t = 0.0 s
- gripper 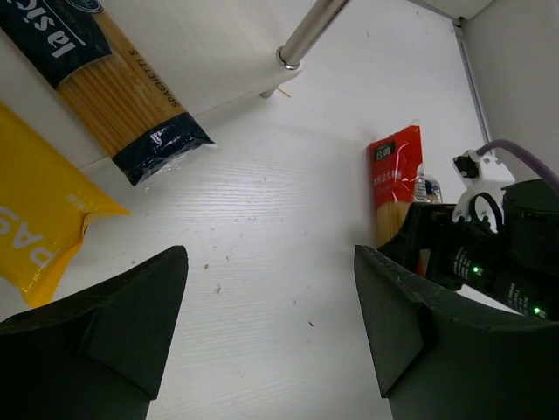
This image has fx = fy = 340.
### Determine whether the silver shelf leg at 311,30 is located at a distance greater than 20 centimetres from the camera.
Yes.

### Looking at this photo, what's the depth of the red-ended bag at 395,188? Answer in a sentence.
In this image, the depth of the red-ended bag at 395,188 is roughly 45.7 centimetres.

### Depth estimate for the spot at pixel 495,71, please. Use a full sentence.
The distance between the camera and the spot at pixel 495,71 comes out to 72.0 centimetres.

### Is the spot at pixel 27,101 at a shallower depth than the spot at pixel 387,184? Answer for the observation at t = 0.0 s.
Yes.

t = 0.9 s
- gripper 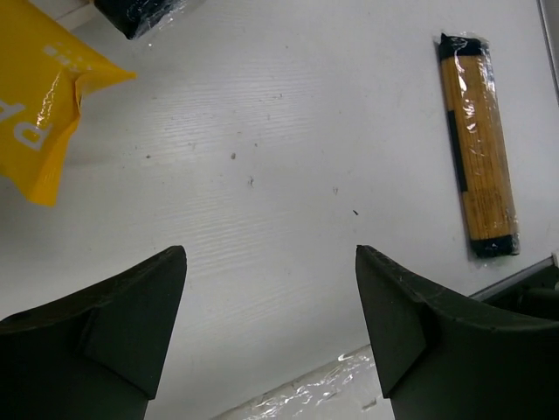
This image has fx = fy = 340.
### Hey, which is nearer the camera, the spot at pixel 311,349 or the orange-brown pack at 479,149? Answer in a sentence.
In the depth comparison of the spot at pixel 311,349 and the orange-brown pack at 479,149, the closer one is the spot at pixel 311,349.

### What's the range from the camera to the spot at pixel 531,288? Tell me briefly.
The spot at pixel 531,288 sits 44.6 centimetres from the camera.

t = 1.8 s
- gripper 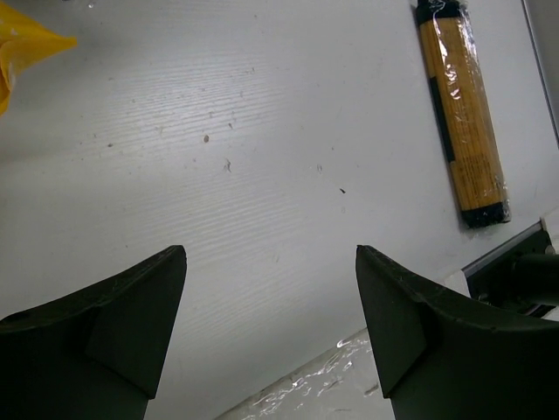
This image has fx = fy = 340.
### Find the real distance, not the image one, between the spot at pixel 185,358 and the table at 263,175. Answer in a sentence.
Between the spot at pixel 185,358 and the table at 263,175, the distance is 15.5 centimetres.

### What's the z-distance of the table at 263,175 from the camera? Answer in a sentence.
Seen from the camera, the table at 263,175 lies at a depth of 29.3 centimetres.

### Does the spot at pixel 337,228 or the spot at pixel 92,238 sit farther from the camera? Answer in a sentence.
As for the spot at pixel 337,228 and the spot at pixel 92,238, the farther away is the spot at pixel 337,228.

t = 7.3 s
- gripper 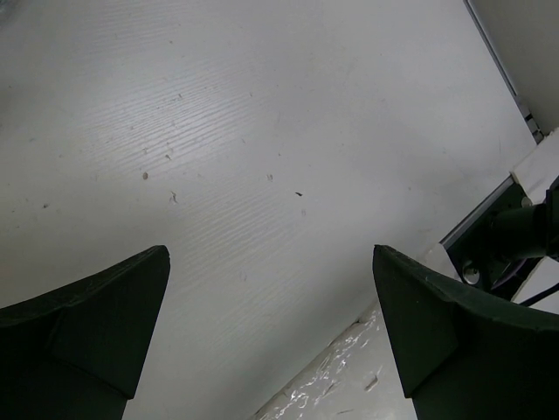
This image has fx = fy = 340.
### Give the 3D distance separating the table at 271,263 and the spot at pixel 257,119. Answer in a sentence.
The distance from the table at 271,263 to the spot at pixel 257,119 is 13.6 centimetres.

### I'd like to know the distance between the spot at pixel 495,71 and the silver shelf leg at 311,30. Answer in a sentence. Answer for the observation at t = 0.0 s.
The estimated distance from the silver shelf leg at 311,30 to the spot at pixel 495,71 is 58.2 centimetres.

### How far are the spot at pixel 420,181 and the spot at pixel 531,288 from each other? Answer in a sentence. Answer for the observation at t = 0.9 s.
The straight-line distance between the spot at pixel 420,181 and the spot at pixel 531,288 is 22.1 centimetres.

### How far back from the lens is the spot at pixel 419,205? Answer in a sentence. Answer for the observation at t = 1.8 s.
Relative to the camera, the spot at pixel 419,205 sits at a depth of 38.0 centimetres.

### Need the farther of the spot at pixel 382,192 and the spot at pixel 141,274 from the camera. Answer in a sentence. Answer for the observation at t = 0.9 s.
Of the spot at pixel 382,192 and the spot at pixel 141,274, the one farther from the camera is the spot at pixel 382,192.

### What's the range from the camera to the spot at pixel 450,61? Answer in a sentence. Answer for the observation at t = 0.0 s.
By my estimate, the spot at pixel 450,61 is 68.4 centimetres from the camera.

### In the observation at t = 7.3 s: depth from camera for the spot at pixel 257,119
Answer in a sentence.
The distance from the camera to the spot at pixel 257,119 is 32.4 centimetres.

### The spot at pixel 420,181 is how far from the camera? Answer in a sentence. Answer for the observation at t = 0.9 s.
The camera depth at the spot at pixel 420,181 is 39.6 centimetres.

